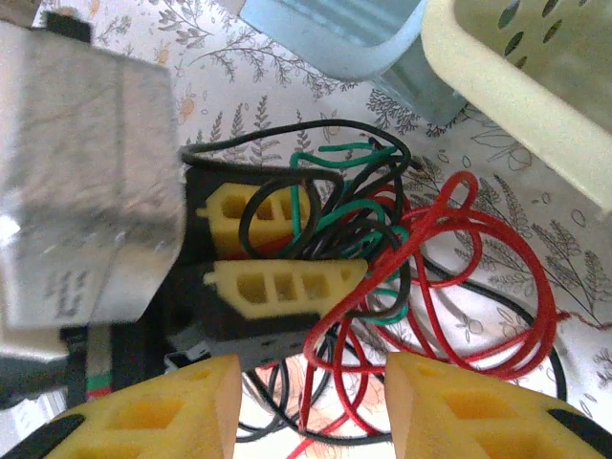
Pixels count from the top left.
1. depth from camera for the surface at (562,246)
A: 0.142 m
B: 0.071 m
A
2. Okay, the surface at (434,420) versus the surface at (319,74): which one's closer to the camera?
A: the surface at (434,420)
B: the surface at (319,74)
A
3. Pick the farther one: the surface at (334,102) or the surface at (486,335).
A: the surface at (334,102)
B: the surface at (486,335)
A
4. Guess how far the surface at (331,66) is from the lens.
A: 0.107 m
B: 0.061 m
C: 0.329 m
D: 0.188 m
A
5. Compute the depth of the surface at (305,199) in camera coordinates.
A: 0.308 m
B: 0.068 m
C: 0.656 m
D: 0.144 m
D
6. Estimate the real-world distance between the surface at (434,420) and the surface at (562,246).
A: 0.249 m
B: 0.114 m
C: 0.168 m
B
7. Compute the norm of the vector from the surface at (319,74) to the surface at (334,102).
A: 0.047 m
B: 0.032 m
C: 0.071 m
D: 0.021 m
D
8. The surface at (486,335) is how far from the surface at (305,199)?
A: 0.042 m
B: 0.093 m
B
